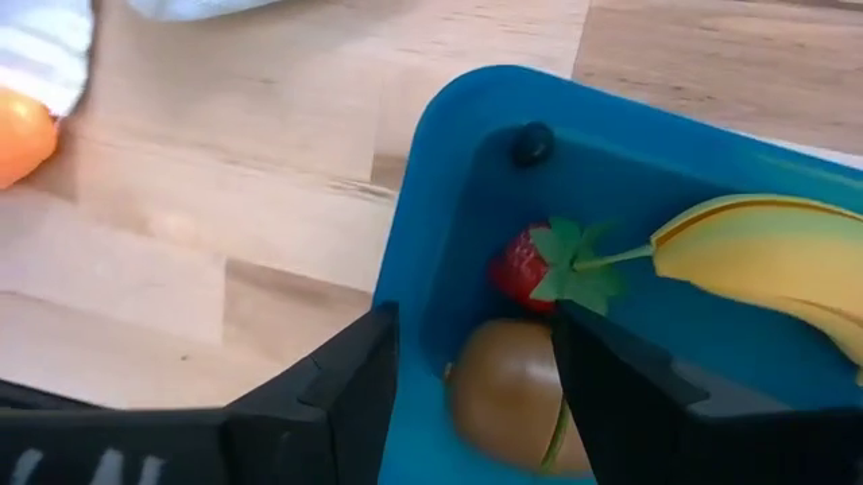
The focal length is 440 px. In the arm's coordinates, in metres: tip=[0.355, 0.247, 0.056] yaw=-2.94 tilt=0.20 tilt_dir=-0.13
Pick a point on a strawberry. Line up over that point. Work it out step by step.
Strawberry: pixel (534, 276)
Going straight down, the gripper lands at: (495, 263)
Offset right in the picture ≈ 0.012 m
Offset up in the picture ≈ 0.000 m
Picture right, in the arm's axes = (cos(yaw), sin(yaw)) = (cos(-2.94), sin(-2.94)) = (-0.980, -0.200)
Picture up, in the arm's axes = (-sin(yaw), cos(yaw)) = (0.200, -0.980)
Move = offset right × picture right + offset up × picture up = 0.012 × (-0.980, -0.200) + 0.000 × (0.200, -0.980) = (-0.012, -0.002) m
Goal = tip + move = (0.355, 0.247) + (-0.012, -0.002) = (0.343, 0.245) m
Distance to move = √((-0.012)² + (-0.002)²) = 0.012 m
Lined up before moving (within 0.02 m)? 0.012 < 0.02, so yes
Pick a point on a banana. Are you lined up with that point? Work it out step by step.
Banana: pixel (765, 248)
Going straight down, the gripper lands at: (495, 263)
Offset right in the picture ≈ 0.075 m
Offset up in the picture ≈ 0.013 m
Picture right, in the arm's axes = (cos(yaw), sin(yaw)) = (cos(-2.94), sin(-2.94)) = (-0.980, -0.200)
Picture up, in the arm's axes = (-sin(yaw), cos(yaw)) = (0.200, -0.980)
Move = offset right × picture right + offset up × picture up = 0.075 × (-0.980, -0.200) + 0.013 × (0.200, -0.980) = (-0.071, -0.028) m
Goal = tip + move = (0.355, 0.247) + (-0.071, -0.028) = (0.284, 0.219) m
Distance to move = √((-0.071)² + (-0.028)²) = 0.076 m
Lined up (within 0.02 m)? 0.076 ≥ 0.02, so no
